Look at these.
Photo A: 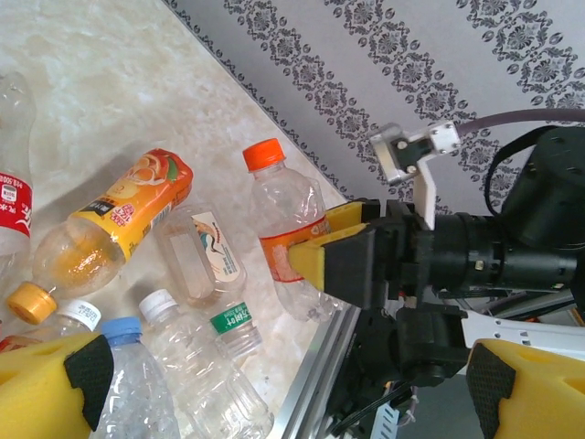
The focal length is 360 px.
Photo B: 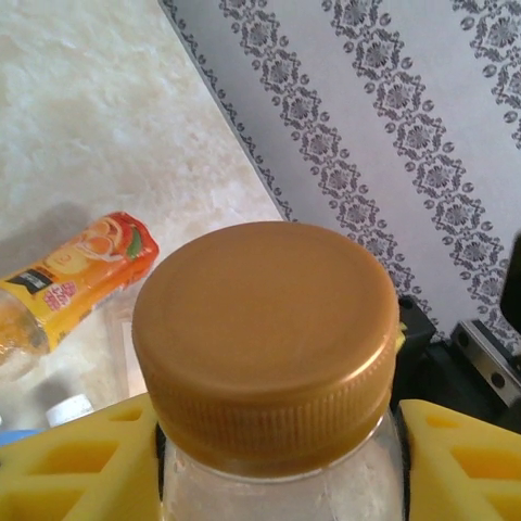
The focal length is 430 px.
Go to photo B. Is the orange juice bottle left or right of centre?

left

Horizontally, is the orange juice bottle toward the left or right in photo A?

left

